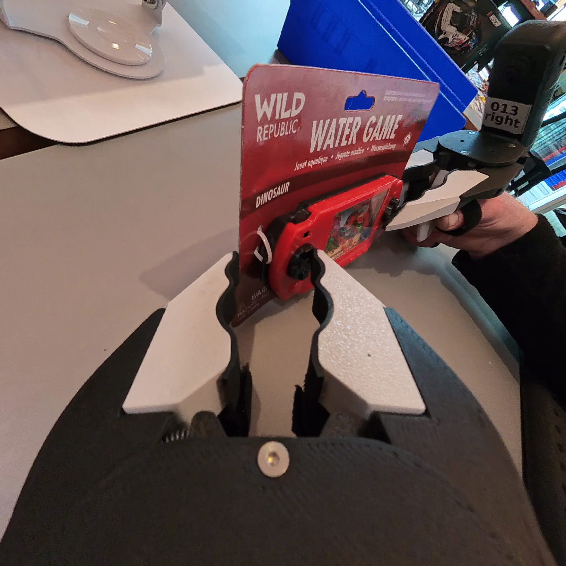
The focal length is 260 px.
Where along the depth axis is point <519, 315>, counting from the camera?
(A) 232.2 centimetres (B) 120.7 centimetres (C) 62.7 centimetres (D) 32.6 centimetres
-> D
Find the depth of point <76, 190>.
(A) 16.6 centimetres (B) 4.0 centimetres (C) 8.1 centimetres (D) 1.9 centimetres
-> A
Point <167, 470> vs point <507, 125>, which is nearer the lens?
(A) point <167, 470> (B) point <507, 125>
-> A
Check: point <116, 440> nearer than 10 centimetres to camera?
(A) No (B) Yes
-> B
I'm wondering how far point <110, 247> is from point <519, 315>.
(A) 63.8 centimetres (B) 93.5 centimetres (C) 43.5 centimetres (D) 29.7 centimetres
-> C
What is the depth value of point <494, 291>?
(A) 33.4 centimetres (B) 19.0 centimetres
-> A
